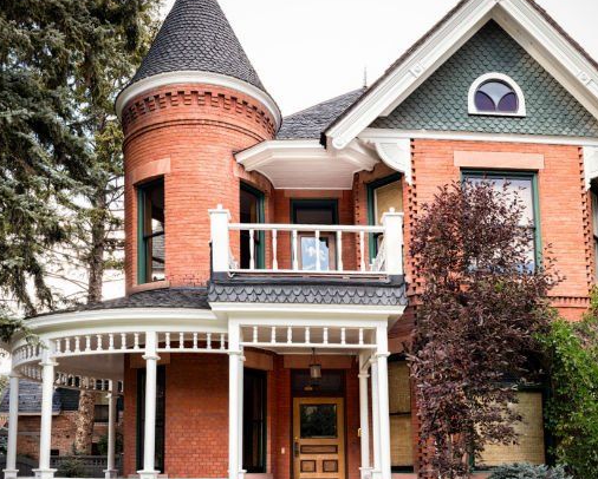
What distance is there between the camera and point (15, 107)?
12.6 meters

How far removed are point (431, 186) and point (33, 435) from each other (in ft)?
69.0

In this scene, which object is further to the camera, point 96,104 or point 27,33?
point 96,104

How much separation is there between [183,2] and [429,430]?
36.6ft

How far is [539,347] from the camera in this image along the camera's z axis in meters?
13.5

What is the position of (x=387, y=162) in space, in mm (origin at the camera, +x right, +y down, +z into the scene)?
(1625, -1428, 14748)

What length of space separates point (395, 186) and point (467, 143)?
1.58 meters

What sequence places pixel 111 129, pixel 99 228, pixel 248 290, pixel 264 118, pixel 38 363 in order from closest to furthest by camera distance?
pixel 248 290
pixel 38 363
pixel 264 118
pixel 99 228
pixel 111 129

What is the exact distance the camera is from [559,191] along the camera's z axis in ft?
49.1

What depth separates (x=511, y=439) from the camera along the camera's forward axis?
1293cm

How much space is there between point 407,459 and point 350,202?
213 inches

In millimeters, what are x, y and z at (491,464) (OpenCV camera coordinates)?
(3356, 3934, 13863)

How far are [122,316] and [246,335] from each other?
217 cm

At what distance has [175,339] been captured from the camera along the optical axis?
536 inches

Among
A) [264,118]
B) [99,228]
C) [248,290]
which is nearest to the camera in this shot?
[248,290]

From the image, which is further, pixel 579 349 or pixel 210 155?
pixel 210 155

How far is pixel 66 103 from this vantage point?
13428 millimetres

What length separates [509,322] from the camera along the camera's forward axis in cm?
1210

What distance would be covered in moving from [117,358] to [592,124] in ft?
33.8

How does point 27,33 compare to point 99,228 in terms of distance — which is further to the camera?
point 99,228

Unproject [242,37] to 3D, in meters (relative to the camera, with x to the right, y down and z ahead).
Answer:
(-3.10, -11.18, 44.31)

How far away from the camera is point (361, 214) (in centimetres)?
1579

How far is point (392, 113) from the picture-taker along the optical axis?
49.1 feet
